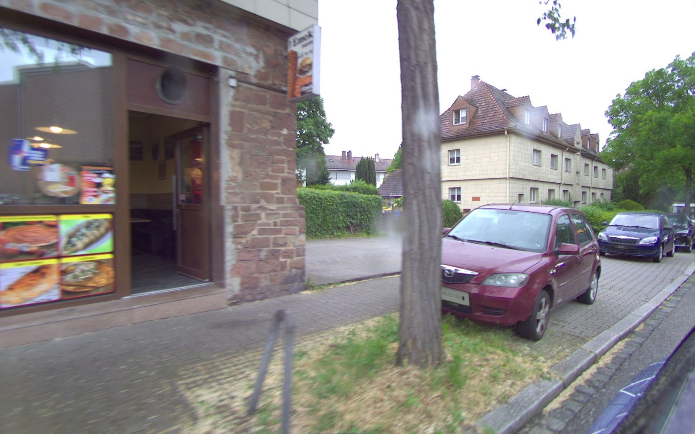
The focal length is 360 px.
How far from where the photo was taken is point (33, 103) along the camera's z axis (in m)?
8.11

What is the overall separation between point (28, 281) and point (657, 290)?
9889 mm

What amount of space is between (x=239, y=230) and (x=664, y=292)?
25.9 ft

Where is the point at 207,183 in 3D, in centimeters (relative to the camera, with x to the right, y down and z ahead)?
(-188, -39, 498)

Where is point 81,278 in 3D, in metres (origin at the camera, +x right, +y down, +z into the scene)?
(-2.84, 0.68, 3.90)

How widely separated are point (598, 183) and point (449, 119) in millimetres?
42387

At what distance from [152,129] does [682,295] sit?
12096 mm

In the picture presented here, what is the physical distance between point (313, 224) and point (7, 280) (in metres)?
12.1

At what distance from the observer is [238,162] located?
488 centimetres

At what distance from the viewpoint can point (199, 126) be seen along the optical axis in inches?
197

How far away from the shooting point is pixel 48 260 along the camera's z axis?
3728 mm

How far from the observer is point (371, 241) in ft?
47.9

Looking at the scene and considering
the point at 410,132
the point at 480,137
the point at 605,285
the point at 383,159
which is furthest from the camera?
the point at 383,159

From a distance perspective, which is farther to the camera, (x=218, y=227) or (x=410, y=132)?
(x=218, y=227)

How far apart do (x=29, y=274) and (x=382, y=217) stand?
15912 mm

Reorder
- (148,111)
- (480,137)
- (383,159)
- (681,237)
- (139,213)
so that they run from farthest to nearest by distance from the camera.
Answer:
(383,159), (480,137), (681,237), (139,213), (148,111)

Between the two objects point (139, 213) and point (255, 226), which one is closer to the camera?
point (255, 226)

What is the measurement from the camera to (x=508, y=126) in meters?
22.4

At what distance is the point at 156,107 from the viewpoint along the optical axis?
4368mm

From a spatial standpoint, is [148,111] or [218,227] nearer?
[148,111]

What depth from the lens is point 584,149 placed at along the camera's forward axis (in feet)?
108

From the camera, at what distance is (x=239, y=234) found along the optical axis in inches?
189

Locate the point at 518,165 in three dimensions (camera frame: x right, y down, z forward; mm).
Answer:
(11245, -2955, 23071)
